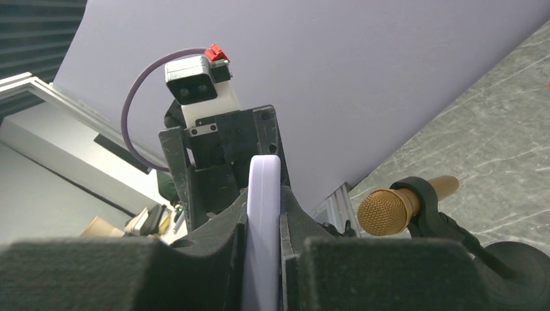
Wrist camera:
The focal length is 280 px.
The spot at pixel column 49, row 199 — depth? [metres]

Its depth is about 2.771 m.

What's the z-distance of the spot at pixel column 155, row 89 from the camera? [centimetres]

Close to 77.6 cm.

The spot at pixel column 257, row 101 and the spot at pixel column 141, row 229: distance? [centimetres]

About 264.6 cm.

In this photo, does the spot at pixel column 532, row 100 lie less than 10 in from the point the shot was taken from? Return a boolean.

false

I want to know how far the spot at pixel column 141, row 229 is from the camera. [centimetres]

It's about 286.8 cm away.

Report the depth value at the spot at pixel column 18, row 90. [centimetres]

It's roughly 73.1 cm from the lens.

